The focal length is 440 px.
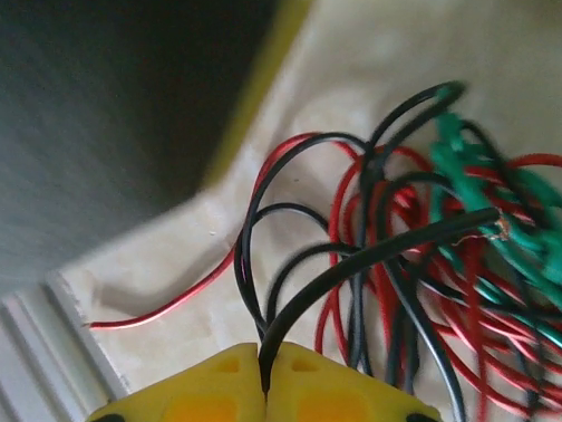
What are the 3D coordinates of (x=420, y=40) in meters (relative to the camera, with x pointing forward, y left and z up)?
(0.158, -0.050, 0.061)

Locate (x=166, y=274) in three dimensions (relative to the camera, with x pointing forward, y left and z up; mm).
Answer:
(192, 50, -28)

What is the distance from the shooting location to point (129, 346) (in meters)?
0.20

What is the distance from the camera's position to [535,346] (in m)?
0.14

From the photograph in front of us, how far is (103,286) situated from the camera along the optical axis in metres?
0.20

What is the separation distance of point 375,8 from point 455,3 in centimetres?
2.7

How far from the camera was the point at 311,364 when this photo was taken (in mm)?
81

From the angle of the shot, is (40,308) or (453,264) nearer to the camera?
(453,264)

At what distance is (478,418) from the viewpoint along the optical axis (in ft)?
0.51

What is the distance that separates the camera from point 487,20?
0.15 m

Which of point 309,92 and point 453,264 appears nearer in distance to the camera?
point 453,264

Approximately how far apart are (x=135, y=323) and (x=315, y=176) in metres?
0.10

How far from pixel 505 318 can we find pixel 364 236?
0.05 m

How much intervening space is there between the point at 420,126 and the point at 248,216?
0.238ft

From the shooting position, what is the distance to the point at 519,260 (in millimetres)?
123

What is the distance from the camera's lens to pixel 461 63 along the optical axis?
15.5 cm

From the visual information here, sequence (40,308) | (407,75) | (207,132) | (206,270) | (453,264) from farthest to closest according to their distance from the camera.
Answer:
(40,308), (206,270), (407,75), (453,264), (207,132)

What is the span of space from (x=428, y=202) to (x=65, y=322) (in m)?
0.18

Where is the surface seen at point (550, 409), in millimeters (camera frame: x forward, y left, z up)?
(152, -91, -67)

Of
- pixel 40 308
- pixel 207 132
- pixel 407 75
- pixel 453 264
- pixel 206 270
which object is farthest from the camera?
pixel 40 308

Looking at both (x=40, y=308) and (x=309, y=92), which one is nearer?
(x=309, y=92)

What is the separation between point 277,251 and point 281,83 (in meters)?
0.07

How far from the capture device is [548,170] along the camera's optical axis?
0.500 ft
